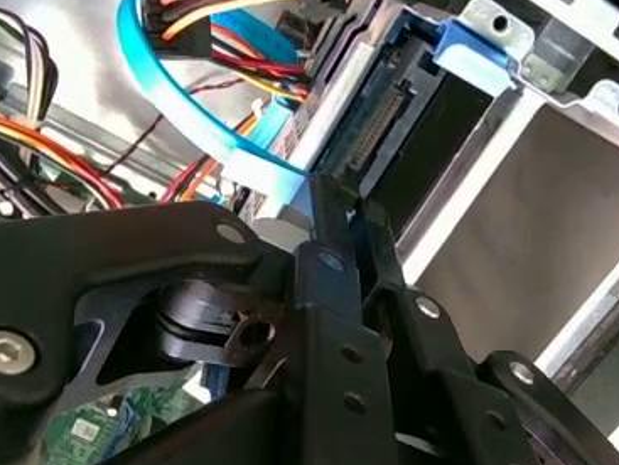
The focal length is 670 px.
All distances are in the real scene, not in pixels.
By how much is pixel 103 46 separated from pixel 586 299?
230 millimetres

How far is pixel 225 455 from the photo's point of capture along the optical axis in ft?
0.245

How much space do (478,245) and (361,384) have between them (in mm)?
207

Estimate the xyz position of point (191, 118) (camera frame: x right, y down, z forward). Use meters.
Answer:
(-0.026, -0.025, 0.146)

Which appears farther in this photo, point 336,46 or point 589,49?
point 336,46

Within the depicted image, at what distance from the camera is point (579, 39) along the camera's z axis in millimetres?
151

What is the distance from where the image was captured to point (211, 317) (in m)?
0.111

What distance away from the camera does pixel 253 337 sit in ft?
0.368

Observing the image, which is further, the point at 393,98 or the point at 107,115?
the point at 107,115

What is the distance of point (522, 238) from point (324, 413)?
0.191 meters

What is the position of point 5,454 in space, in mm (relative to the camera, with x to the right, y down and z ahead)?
(-33, 24, 69)

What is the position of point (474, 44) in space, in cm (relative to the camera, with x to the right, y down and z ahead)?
(3.6, -4.1, 14.9)

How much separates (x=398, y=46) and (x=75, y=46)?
191 mm

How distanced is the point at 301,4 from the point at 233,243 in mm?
45

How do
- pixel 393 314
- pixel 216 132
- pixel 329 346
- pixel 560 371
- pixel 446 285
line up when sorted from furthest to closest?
pixel 446 285 > pixel 560 371 > pixel 216 132 > pixel 393 314 > pixel 329 346

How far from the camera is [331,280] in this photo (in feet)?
0.381

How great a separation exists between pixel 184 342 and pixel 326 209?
0.046m

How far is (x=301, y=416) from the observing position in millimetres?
78

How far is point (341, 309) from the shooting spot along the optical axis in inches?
4.22

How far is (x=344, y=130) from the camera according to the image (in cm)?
16.5

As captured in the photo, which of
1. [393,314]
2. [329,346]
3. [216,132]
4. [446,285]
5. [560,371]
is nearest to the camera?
[329,346]

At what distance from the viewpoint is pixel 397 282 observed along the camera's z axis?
0.128 m

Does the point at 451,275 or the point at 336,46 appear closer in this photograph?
the point at 336,46
